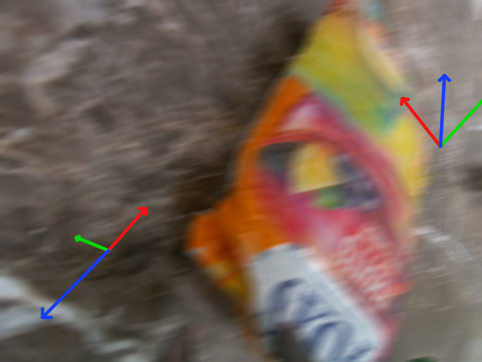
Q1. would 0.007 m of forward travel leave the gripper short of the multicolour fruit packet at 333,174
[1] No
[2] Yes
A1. 2

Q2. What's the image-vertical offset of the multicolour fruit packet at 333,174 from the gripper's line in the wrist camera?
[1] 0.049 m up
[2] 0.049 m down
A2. 1

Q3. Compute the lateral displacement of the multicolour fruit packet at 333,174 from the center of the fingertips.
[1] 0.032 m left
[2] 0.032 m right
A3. 2

